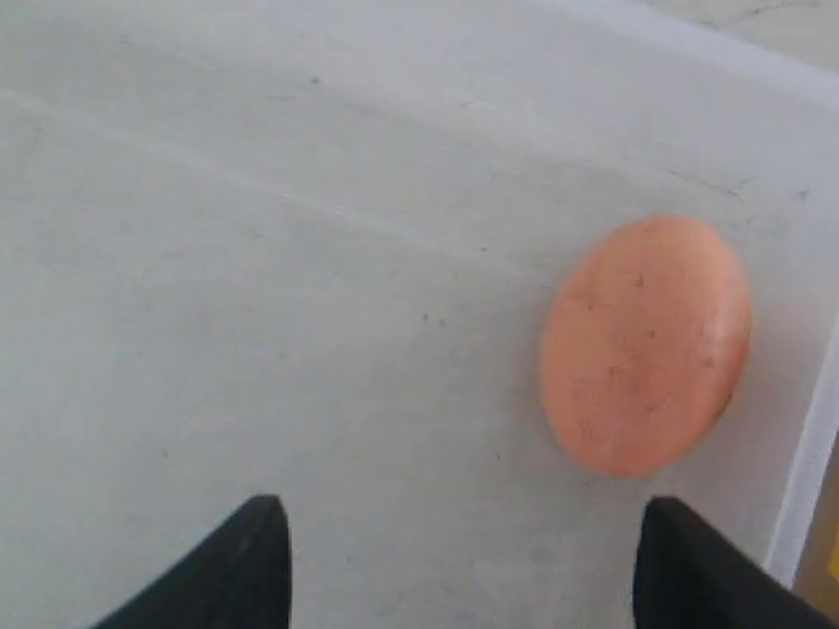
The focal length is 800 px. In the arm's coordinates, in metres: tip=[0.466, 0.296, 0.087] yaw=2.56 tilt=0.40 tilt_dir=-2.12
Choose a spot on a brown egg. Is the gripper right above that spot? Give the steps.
Brown egg: at (645, 333)
Going straight down, the gripper lands at: (466, 480)
Error right in the picture ≈ 0.035 m
Error up in the picture ≈ 0.036 m
Picture right, in the arm's axes = (cos(yaw), sin(yaw)) = (cos(2.56), sin(2.56)) = (-0.836, 0.549)
Picture up, in the arm's axes = (-sin(yaw), cos(yaw)) = (-0.549, -0.836)
Move = error right · picture right + error up · picture up = 0.035 · (-0.836, 0.549) + 0.036 · (-0.549, -0.836) = (-0.049, -0.011) m
New position = tip + move = (0.466, 0.296) + (-0.049, -0.011) = (0.417, 0.285) m
Length of the move = √((-0.049)² + (-0.011)²) = 0.050 m
Lined up (within 0.02 m)? 0.050 ≥ 0.02, so no
